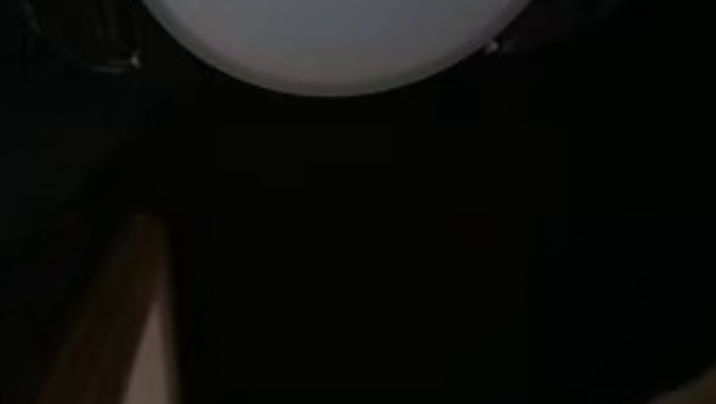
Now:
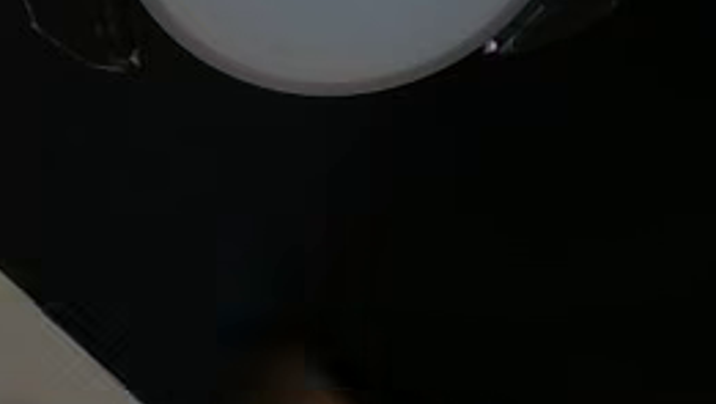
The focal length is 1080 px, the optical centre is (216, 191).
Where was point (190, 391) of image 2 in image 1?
out of view
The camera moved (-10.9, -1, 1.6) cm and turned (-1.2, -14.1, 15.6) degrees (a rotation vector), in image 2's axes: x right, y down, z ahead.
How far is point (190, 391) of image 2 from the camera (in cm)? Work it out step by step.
In image 1: out of view, so can't triangulate
Estimated depth: about 73.6 cm
